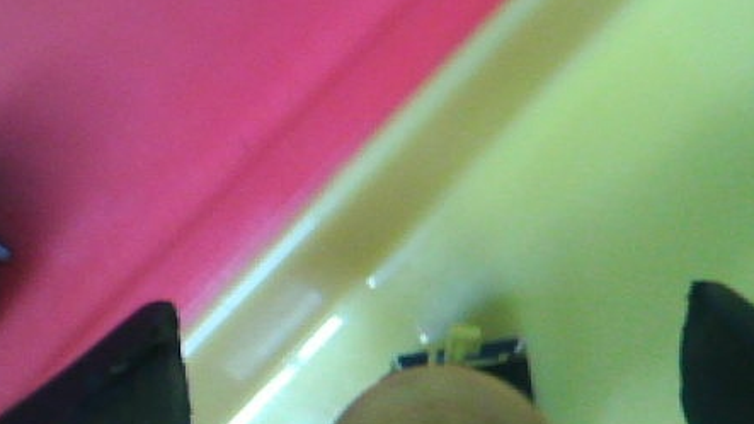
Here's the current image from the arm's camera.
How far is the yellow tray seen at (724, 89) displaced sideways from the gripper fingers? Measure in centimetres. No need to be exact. 7 cm to the right
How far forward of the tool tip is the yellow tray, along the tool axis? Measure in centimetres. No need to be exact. 9 cm
